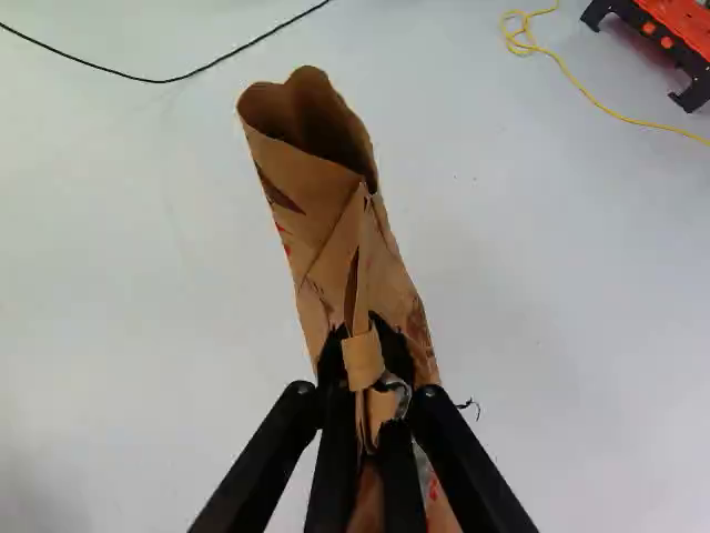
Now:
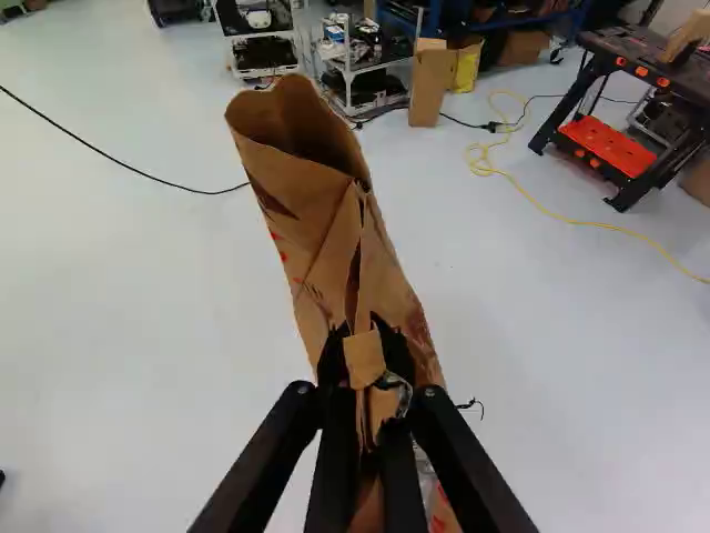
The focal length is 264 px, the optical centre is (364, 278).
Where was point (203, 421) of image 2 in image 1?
[176, 364]
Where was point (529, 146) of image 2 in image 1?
[583, 17]
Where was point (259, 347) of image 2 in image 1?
[235, 278]
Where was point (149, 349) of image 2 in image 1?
[103, 283]
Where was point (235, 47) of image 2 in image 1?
out of view
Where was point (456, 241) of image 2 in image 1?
[483, 144]
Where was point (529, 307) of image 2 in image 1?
[570, 228]
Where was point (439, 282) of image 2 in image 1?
[459, 197]
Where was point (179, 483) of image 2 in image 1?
[155, 430]
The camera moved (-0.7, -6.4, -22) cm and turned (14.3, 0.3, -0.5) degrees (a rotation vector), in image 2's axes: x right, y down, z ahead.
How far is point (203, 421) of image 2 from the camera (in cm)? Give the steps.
Match in image 1: (176, 364)
Lens distortion: small
Corrected for the turn = (176, 364) rotated by (-14.3, -0.3, 0.5) degrees = (149, 444)
Shift in x = 149 − 203 = -54 px
Pixels from centre = 149 − 364 = -215 px
Depth = (focal length × move right − pixels from centre × move ahead) ÷ shift = (264 × (-0.7) − (-215) × (-22)) ÷ (-54) = (-184.8 − 4730) ÷ (-54) = -4914.8 ÷ (-54) = 91.0 cm
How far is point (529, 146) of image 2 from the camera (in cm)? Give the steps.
Match in image 1: (583, 17)
Lens distortion: too large to triangulate
Depth by eye ≈ 178.8 cm
